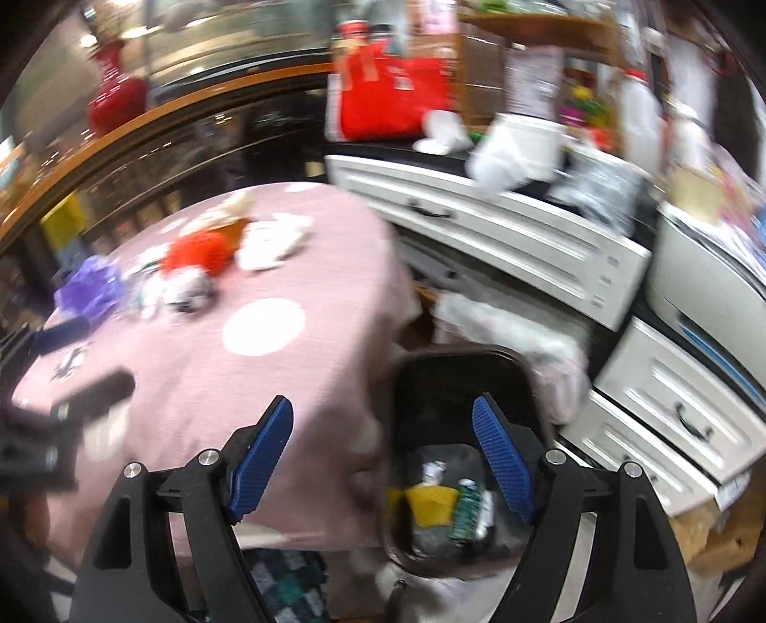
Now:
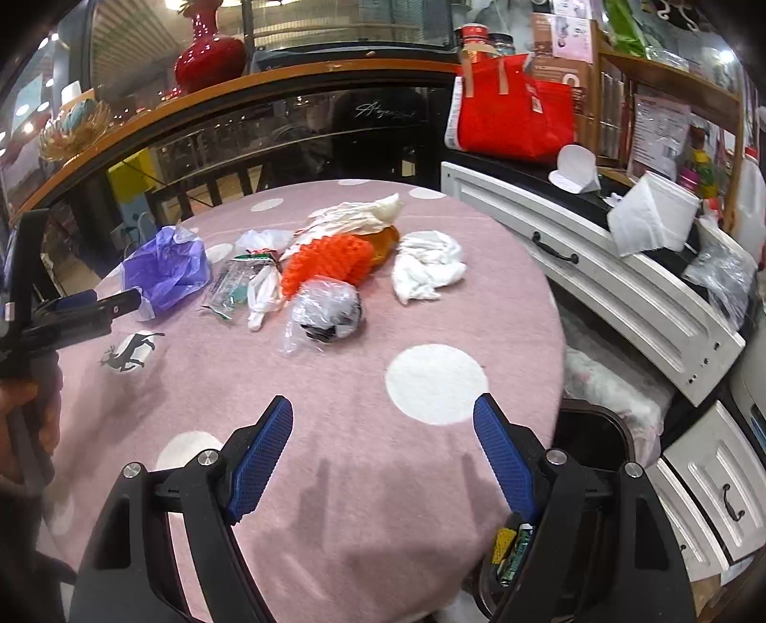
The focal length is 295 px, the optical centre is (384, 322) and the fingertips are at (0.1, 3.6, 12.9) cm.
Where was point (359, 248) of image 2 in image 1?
[211, 239]
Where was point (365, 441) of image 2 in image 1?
[206, 376]
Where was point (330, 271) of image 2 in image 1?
[189, 260]
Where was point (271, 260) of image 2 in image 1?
[161, 266]
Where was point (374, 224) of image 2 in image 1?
[222, 218]
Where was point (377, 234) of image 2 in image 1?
[230, 226]
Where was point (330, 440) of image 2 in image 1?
[184, 381]
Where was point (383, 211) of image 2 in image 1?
[233, 207]
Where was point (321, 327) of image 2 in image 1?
[178, 302]
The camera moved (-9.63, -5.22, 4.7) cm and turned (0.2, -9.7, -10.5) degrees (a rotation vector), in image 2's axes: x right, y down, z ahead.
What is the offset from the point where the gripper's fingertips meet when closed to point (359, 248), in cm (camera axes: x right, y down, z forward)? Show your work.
In image 1: (211, 239)
Lens distortion: too large to triangulate
Depth by eye: about 23.9 cm
Right of the camera = (x - centre x) * depth / focal length = (359 - 384) * 23.9 / 295 = -2.0 cm
Down from the camera = (y - centre y) * depth / focal length = (248 - 322) * 23.9 / 295 = -6.0 cm
From the fingertips = (right, down, depth) - fingertips = (-2.0, -6.0, 23.9) - (0.1, 3.6, 12.9) = (-2.1, -9.6, 11.0) cm
If I closed now, would that point be between the fingertips? no
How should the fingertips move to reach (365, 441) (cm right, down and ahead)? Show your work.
In image 1: (206, 376)
Lens distortion: too large to triangulate
Depth by eye: about 16.7 cm
Right of the camera: about -1.2 cm
Down from the camera: about 7.2 cm
From the fingertips = (right, down, depth) - fingertips = (-1.2, 7.2, 16.7) - (0.1, 3.6, 12.9) = (-1.3, 3.6, 3.8) cm
If I closed now, would that point be between the fingertips? no
